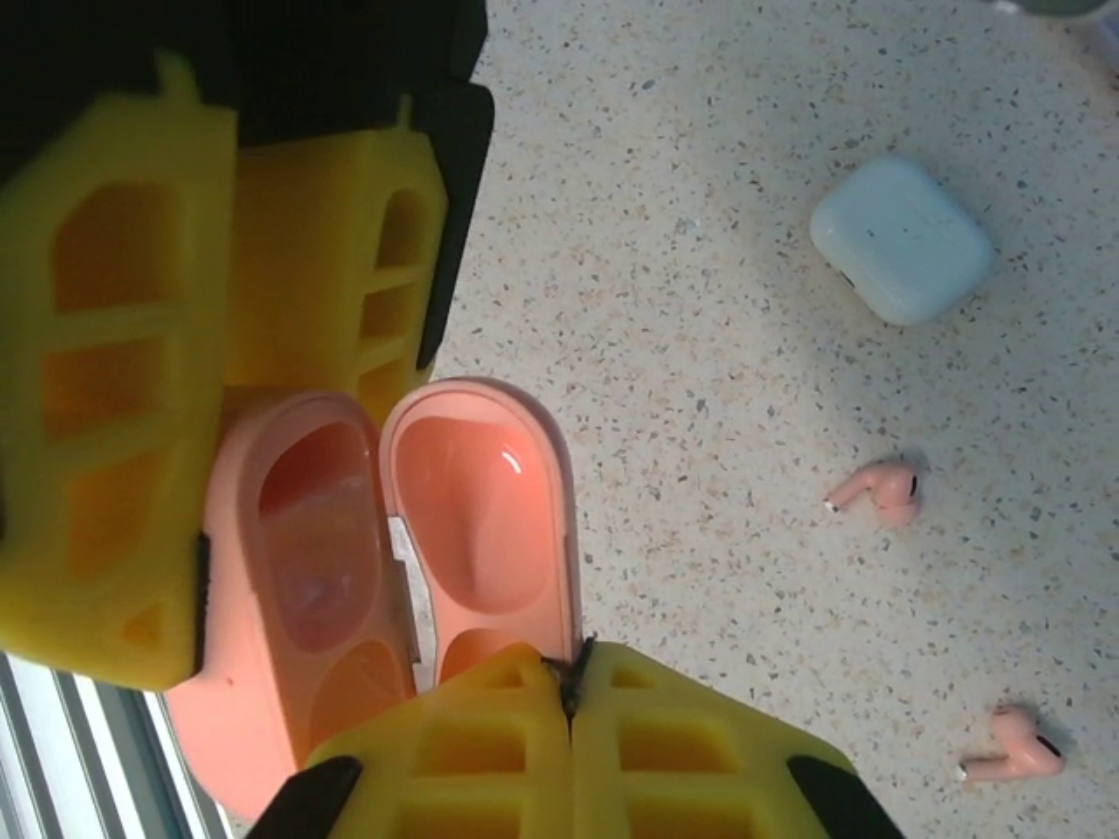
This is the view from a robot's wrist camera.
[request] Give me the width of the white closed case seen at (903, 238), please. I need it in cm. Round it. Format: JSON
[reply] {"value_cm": 6}
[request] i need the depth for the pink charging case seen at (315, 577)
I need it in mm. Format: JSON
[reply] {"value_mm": 77}
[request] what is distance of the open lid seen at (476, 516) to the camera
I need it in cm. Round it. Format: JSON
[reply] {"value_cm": 8}
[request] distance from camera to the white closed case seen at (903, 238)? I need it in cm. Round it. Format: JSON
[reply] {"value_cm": 24}
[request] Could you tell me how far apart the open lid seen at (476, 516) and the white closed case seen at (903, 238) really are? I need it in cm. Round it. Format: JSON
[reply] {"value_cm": 22}
